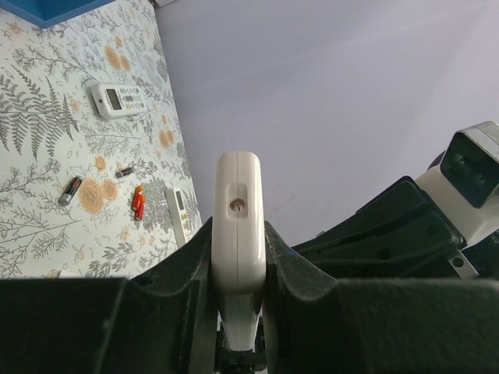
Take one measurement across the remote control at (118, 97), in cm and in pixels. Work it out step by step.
Real size ≈ 4.9 cm
Opposite edges: (116, 84), (122, 116)
Apparent size = √((122 − 116)² + (116 − 84)²) = 33 px
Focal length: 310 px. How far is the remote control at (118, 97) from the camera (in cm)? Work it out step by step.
Distance = focal length × real size ÷ apparent size = 310 × 4.9 ÷ 33 = 46.0 cm
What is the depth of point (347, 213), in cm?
73.1
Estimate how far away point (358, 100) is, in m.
0.720
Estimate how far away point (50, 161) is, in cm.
33.2
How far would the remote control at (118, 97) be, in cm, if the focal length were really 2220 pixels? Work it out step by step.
Distance = focal length × real size ÷ apparent size = 2220 × 4.9 ÷ 33 = 329.6 cm
